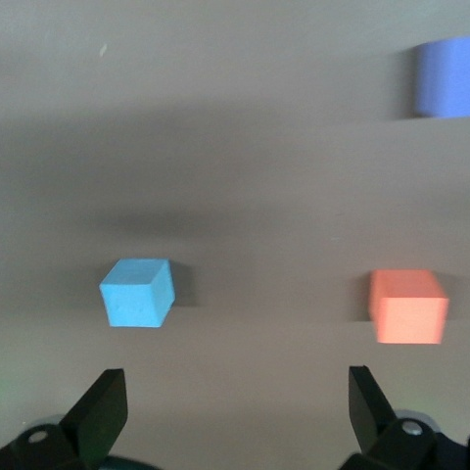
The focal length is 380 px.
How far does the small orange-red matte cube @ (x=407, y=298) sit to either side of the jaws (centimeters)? 16.6 cm right.
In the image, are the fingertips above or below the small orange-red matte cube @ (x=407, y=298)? The fingertips appear below the small orange-red matte cube @ (x=407, y=298) in the image.
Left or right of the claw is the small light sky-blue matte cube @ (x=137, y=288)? That's left.
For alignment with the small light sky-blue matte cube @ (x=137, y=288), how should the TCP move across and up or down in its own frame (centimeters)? It's 12.7 cm left and 2.8 cm down in the gripper's frame.
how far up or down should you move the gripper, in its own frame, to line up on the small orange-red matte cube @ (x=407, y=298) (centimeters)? The TCP, moving up or down in the gripper frame to center on the small orange-red matte cube @ (x=407, y=298), needs to go 3.3 cm down.
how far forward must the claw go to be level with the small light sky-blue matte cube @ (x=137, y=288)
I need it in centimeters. About 25.8 cm.
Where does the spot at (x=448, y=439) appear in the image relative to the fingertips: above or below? In the image, the spot at (x=448, y=439) is below the fingertips.
